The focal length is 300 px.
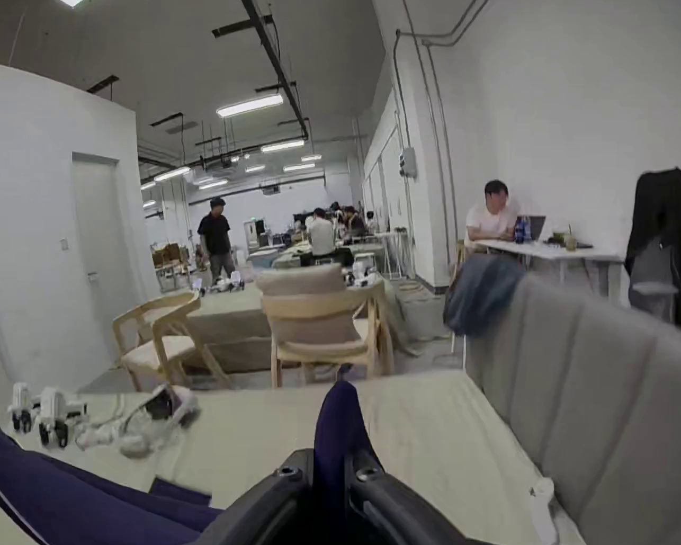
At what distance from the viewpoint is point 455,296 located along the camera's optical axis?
26.71 inches

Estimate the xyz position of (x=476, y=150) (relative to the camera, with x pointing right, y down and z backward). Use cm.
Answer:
(143.9, -134.3, -289.3)

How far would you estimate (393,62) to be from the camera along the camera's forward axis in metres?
3.10

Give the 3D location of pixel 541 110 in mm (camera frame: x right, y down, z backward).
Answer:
(1481, -1272, -1753)

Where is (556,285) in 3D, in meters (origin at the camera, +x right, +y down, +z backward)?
(0.372, 0.008, -0.436)

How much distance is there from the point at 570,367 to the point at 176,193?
20.867 ft

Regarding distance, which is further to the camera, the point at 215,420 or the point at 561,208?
the point at 561,208

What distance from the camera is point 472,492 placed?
424mm

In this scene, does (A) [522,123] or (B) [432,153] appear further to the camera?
(B) [432,153]

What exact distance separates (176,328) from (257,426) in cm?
98.7

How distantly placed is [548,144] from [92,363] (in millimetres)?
4393

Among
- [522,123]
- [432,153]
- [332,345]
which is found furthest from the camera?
[432,153]

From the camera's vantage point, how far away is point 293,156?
559.0 centimetres

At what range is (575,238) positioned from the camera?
165.9cm

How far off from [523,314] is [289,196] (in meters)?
5.45

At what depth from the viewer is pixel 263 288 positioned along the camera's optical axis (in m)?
1.17

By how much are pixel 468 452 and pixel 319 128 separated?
607.5 centimetres

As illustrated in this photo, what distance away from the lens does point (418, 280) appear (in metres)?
3.78

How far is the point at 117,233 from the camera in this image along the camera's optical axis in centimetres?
301.9

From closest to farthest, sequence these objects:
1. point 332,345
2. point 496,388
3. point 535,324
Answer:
point 535,324 < point 496,388 < point 332,345

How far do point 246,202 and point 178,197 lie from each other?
1415 mm

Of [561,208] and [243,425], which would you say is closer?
[243,425]

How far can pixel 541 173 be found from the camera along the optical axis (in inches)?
76.07
